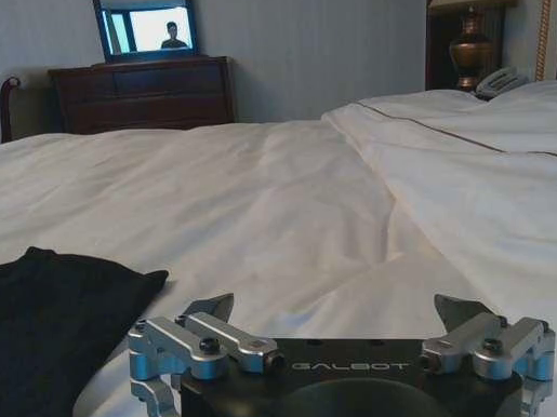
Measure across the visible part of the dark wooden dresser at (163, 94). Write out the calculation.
Real size ≈ 113.5 cm
Edges: (59, 104), (230, 89)
Size in pixels = √((230 − 59)² + (104 − 89)²) = 172 px
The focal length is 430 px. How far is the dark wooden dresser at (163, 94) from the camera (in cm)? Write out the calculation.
Depth = focal length × real size ÷ size in pixels = 430 × 113.5 ÷ 172 = 283.8 cm
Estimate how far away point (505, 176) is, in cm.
45.7
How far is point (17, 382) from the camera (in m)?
0.307
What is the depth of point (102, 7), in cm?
305.0
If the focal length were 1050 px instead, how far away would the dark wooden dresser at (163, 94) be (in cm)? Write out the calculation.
Depth = focal length × real size ÷ size in pixels = 1050 × 113.5 ÷ 172 = 692.9 cm
